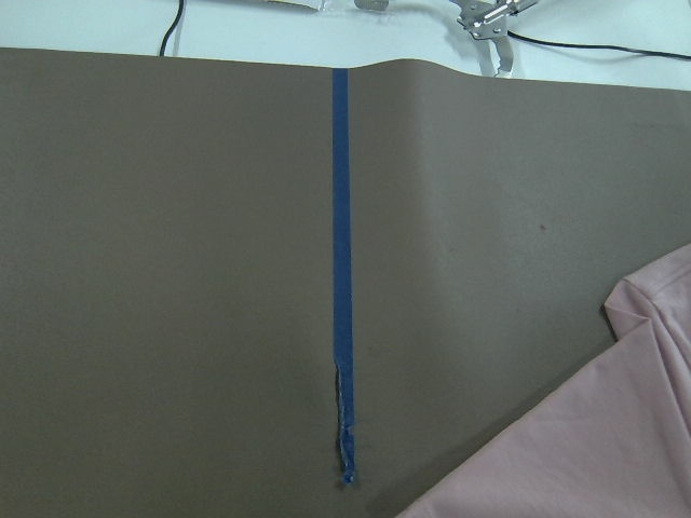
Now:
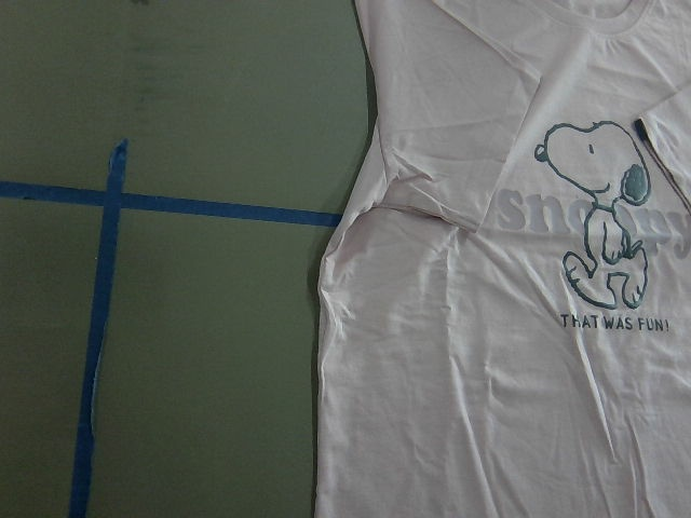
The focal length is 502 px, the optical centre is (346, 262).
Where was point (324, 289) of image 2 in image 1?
out of view
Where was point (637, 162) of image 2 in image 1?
out of view
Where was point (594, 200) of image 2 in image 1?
out of view
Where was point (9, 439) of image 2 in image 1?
out of view
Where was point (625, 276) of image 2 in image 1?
out of view
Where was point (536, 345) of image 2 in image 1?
out of view
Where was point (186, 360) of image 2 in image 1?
out of view
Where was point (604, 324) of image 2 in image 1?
out of view
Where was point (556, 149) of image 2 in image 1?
out of view
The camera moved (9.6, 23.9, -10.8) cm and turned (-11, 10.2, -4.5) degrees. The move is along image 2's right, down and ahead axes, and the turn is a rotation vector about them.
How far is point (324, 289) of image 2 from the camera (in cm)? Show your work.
In image 1: out of view, so can't triangulate
Depth ≈ 34.7 cm
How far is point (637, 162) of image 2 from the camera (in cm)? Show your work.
In image 1: out of view, so can't triangulate
Depth ≈ 45.8 cm
